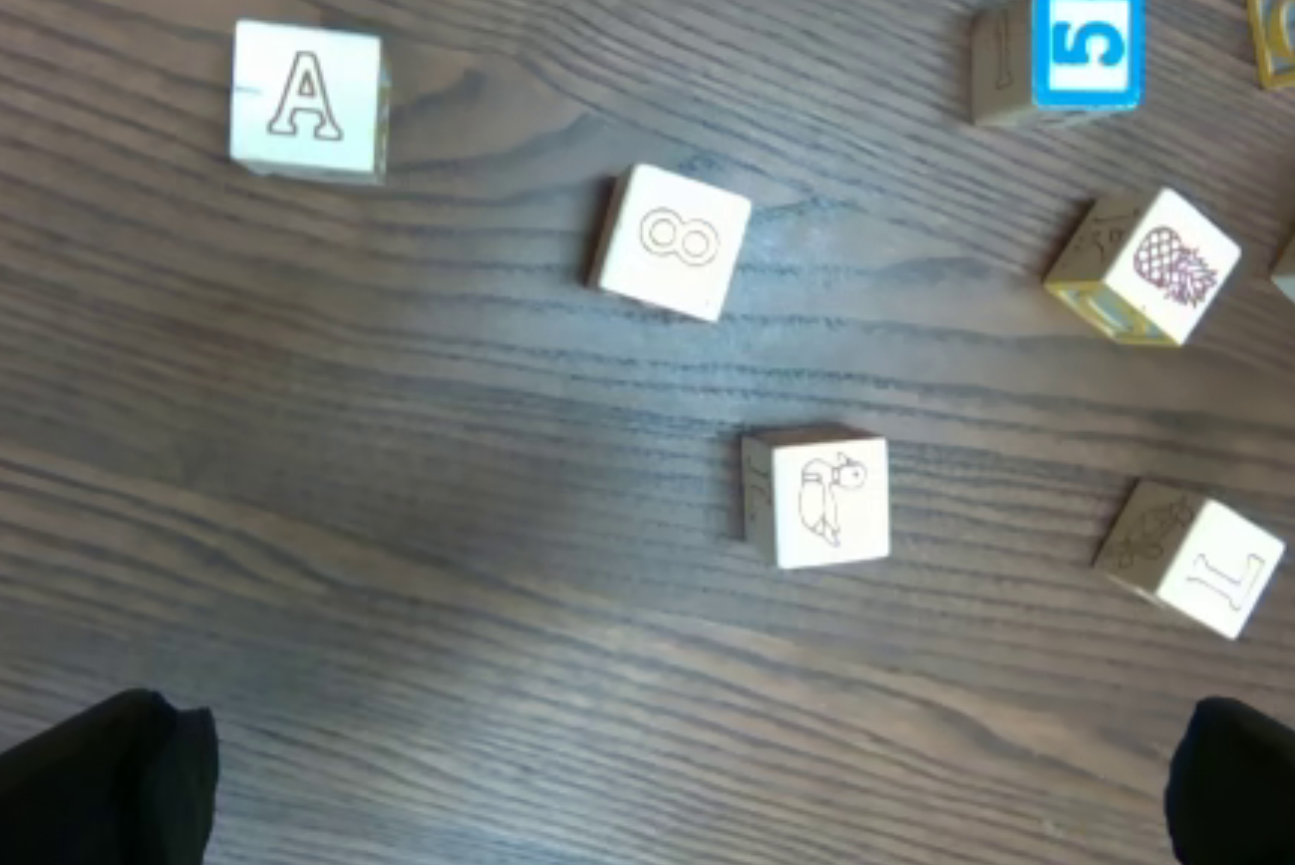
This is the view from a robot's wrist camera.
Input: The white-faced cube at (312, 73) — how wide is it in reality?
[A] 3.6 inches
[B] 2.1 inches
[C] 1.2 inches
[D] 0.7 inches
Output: C
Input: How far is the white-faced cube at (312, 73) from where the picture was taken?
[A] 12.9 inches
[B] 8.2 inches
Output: B
